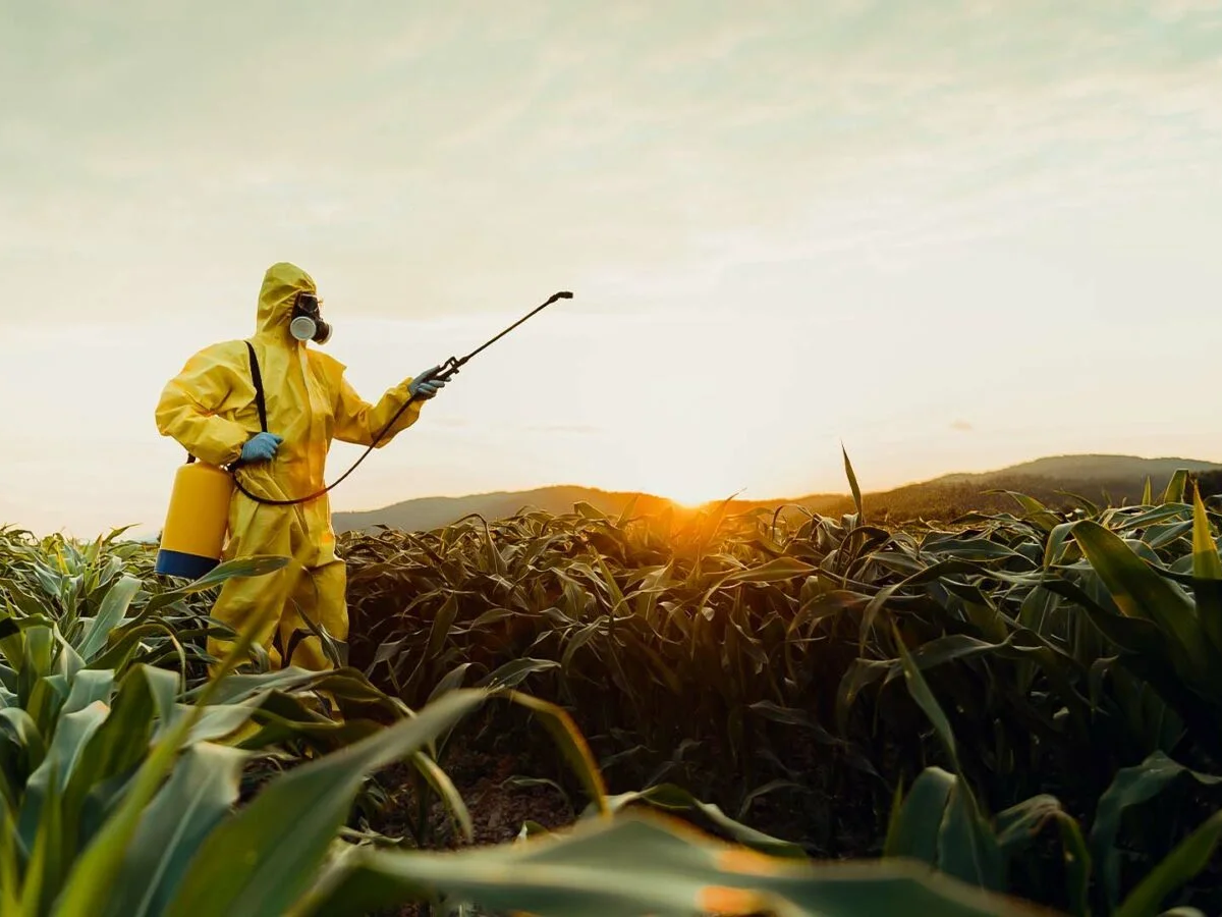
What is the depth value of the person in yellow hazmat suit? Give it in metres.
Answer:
4.42 m.
